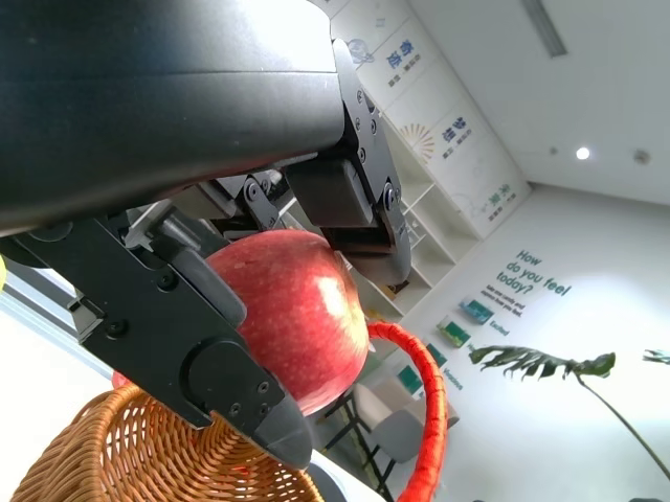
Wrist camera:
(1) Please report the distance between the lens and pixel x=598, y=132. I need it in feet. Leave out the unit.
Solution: 9.5
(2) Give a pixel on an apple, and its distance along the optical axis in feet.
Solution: x=297, y=315, 0.4 feet
